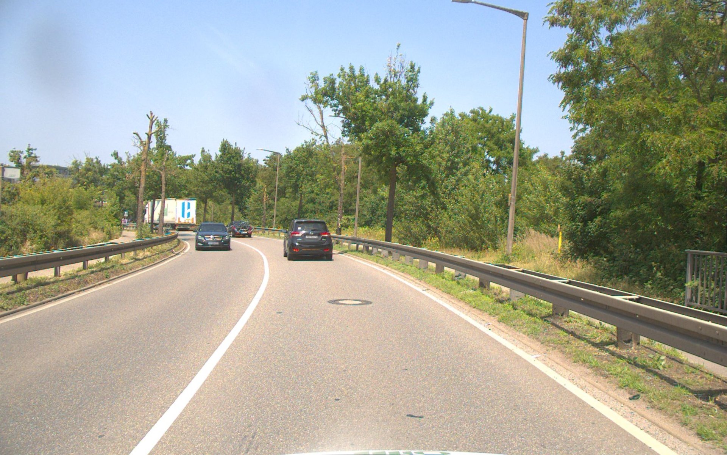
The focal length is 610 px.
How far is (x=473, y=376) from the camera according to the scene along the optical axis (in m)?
6.19

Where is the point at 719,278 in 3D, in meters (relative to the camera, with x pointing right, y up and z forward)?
(5.52, -0.82, 9.63)

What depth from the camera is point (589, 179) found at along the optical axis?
17648mm

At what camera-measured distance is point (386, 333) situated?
27.5ft

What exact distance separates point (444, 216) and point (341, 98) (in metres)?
11.5

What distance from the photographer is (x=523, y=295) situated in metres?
10.7

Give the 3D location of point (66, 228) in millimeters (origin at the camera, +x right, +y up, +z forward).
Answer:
(-11930, -192, 24110)

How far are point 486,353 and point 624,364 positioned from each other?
5.35 ft

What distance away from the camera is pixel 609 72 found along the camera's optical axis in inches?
503

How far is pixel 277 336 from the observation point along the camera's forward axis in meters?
8.15

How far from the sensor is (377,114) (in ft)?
83.8

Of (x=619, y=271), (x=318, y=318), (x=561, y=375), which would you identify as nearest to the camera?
(x=561, y=375)

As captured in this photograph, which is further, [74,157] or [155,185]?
[74,157]

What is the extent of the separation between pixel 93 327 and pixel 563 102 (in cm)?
899

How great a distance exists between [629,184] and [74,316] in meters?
11.8

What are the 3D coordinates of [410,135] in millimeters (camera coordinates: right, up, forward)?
(1656, 3407, 24824)

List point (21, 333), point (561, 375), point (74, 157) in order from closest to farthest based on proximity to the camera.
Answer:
point (561, 375), point (21, 333), point (74, 157)

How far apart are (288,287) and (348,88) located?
15.0m

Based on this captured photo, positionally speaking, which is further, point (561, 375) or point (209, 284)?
point (209, 284)

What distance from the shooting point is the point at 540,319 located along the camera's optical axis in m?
8.69

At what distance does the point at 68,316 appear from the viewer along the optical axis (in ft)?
31.9

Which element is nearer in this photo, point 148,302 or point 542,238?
point 148,302

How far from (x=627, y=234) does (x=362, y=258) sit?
11576 mm
